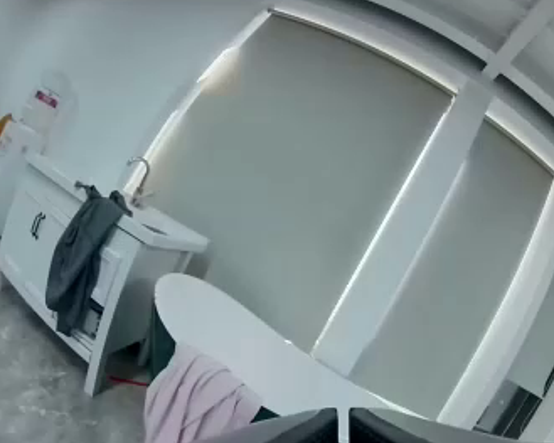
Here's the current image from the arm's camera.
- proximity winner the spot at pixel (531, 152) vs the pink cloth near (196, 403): pink cloth near (196, 403)
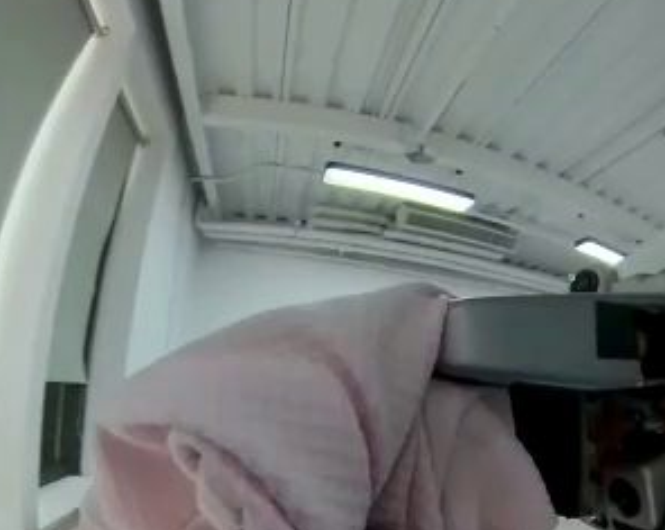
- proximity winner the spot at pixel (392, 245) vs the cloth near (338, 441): cloth near (338, 441)
